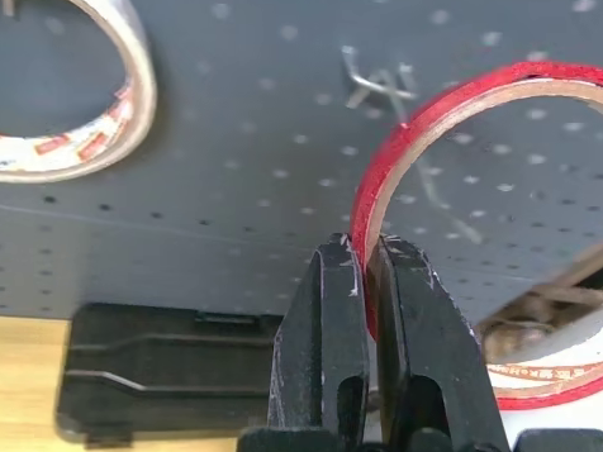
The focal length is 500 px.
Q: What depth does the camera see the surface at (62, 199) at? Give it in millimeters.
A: Looks like 238 mm.
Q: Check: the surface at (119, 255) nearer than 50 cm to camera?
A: yes
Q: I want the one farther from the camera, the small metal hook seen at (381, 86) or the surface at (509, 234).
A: The surface at (509, 234), it's more distant.
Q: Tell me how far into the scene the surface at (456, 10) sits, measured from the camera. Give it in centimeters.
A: The depth is 18.1 cm.
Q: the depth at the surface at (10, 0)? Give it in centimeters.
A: Close to 15.2 cm.
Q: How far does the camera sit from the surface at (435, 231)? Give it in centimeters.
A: 29.7 cm, roughly.
